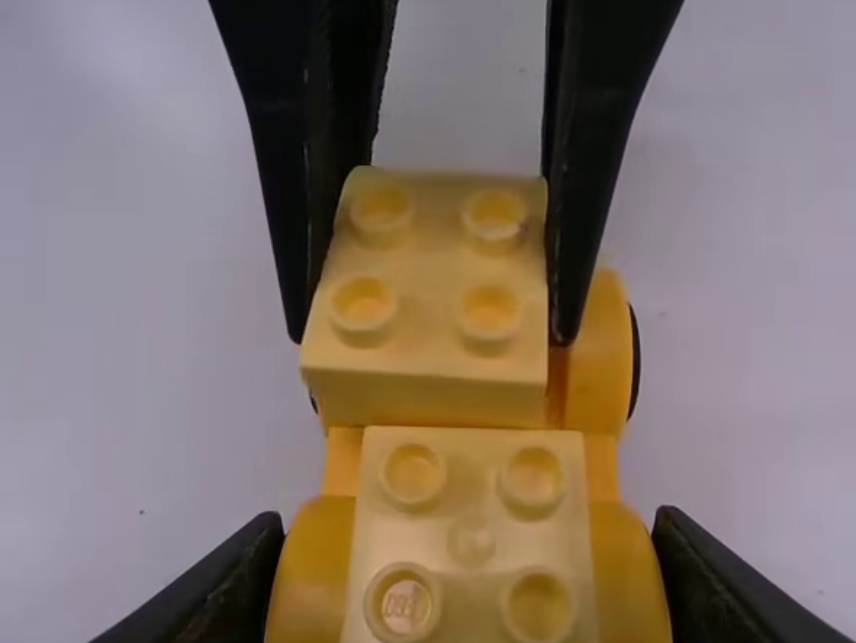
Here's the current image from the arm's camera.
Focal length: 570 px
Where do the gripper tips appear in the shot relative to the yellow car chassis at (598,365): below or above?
Below.
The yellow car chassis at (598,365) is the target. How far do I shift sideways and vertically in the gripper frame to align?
Right by 22 mm, then up by 25 mm.
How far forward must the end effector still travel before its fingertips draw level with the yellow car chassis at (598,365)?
16 mm.
